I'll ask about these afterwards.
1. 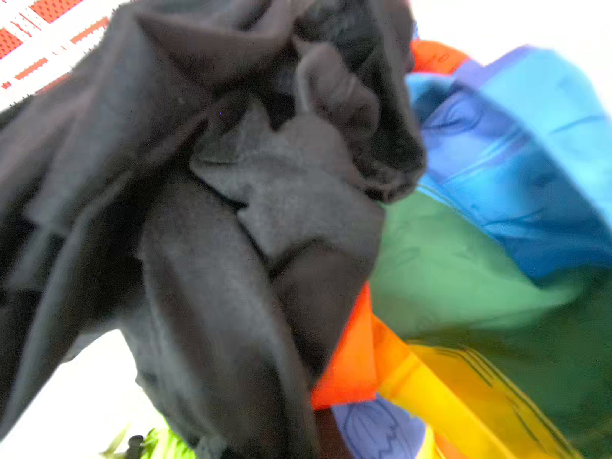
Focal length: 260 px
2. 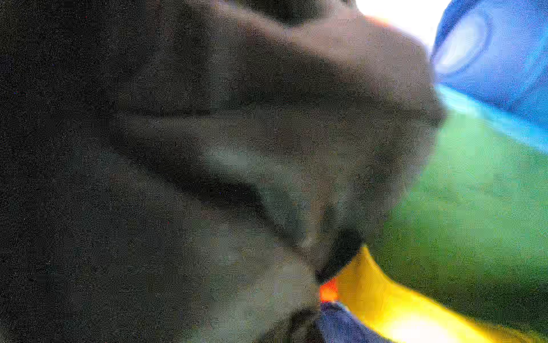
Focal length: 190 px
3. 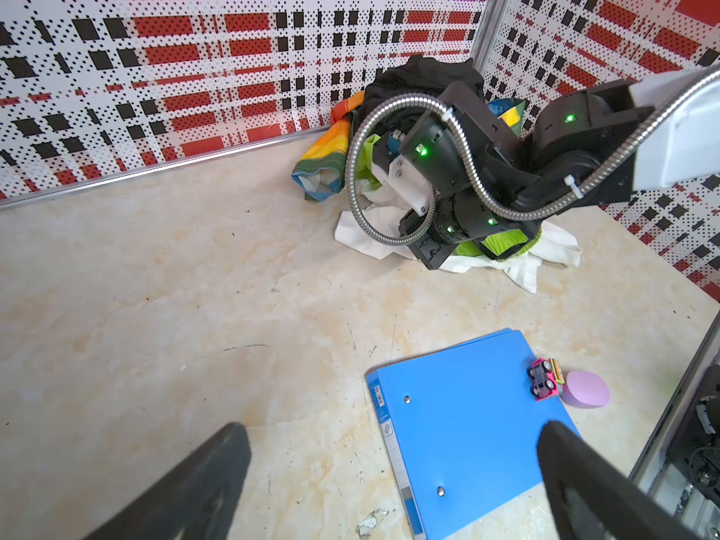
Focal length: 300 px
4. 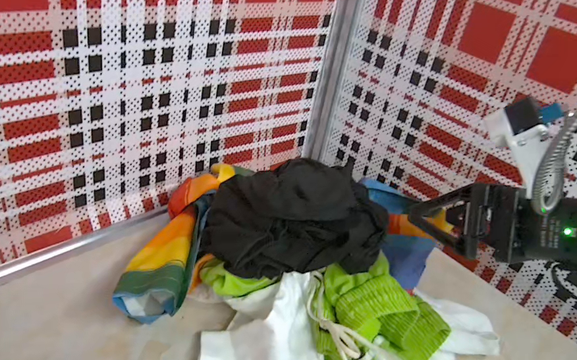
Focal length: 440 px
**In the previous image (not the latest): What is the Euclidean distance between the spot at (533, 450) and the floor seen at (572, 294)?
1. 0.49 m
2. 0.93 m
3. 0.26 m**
3. 0.26 m

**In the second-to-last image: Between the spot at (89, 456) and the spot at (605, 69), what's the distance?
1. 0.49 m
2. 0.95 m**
2. 0.95 m

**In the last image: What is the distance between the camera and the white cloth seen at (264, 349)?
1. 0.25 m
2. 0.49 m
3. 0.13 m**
2. 0.49 m

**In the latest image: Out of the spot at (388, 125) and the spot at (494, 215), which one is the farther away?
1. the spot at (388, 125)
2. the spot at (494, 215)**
1. the spot at (388, 125)

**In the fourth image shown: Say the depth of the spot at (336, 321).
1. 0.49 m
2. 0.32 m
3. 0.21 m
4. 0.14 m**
1. 0.49 m

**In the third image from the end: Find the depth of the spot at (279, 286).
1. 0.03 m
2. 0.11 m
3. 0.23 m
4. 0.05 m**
4. 0.05 m

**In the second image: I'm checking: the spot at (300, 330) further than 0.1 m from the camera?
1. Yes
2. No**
2. No

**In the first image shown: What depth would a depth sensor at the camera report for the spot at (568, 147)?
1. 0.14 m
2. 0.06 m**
2. 0.06 m

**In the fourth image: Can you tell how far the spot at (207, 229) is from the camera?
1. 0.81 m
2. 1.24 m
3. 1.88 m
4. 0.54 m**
4. 0.54 m

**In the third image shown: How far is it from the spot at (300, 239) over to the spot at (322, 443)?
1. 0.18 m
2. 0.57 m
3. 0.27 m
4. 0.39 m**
3. 0.27 m

